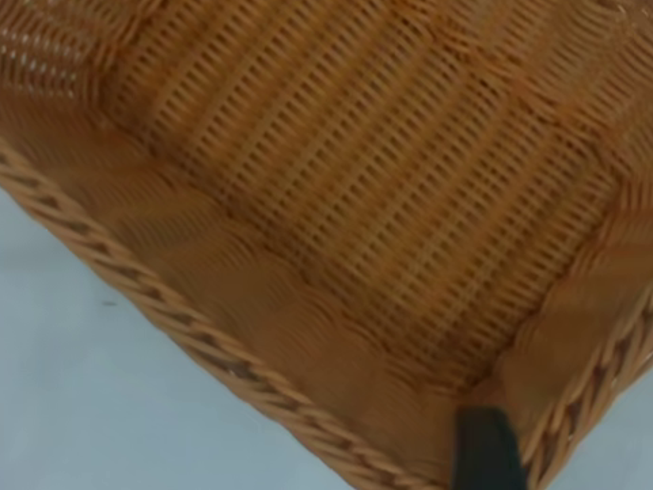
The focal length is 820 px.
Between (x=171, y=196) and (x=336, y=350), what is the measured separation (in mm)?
98

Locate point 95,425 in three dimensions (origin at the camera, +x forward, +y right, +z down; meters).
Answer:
(0.379, -0.105, 0.082)

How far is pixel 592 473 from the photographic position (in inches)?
13.59

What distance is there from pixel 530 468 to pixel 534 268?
110mm

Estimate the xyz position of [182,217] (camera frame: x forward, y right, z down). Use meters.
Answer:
(0.343, -0.059, -0.011)

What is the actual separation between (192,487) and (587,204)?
211 millimetres

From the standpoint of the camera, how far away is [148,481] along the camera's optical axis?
0.372 meters

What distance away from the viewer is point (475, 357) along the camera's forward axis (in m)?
0.344

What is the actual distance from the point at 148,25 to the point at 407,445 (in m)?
0.223

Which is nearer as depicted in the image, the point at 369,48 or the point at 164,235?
the point at 164,235

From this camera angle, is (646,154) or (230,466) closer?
(646,154)

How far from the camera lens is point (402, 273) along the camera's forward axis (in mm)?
352

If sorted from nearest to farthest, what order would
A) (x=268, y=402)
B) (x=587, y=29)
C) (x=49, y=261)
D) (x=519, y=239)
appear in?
(x=268, y=402) → (x=587, y=29) → (x=519, y=239) → (x=49, y=261)

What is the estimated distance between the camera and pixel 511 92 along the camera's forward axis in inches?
14.04

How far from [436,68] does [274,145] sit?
0.259 ft

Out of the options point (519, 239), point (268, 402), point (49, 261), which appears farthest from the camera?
point (49, 261)

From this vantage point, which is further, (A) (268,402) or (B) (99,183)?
(B) (99,183)

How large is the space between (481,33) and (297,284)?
5.18 inches

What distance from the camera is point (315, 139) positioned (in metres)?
0.364

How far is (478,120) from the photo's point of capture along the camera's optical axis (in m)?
0.360

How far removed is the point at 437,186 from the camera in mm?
355

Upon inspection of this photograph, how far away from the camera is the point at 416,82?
1.194 feet

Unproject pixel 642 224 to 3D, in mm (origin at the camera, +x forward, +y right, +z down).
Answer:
(320, 123, -8)
